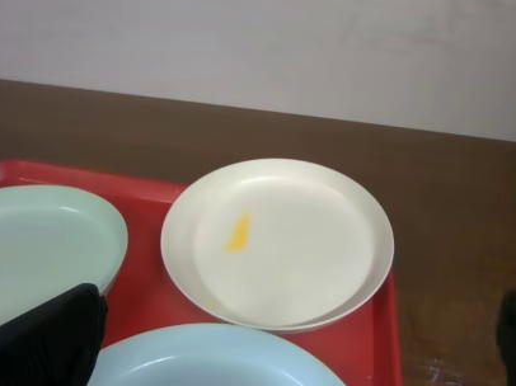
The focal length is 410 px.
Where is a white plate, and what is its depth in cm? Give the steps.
Position in the image: (281, 285)
Edges: (164, 225), (391, 263)
Apparent size = sqrt((391 - 164)^2 + (263 - 225)^2) = 230 px
True size: about 18.5 cm
Distance from the camera = focal length * true size / apparent size = 410 * 18.5 / 230 = 33.0 cm
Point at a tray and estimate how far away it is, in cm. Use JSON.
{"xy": [355, 343], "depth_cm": 28.3}
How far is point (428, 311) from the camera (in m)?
0.316
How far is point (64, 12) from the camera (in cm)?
58.9
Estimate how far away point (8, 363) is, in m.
0.065
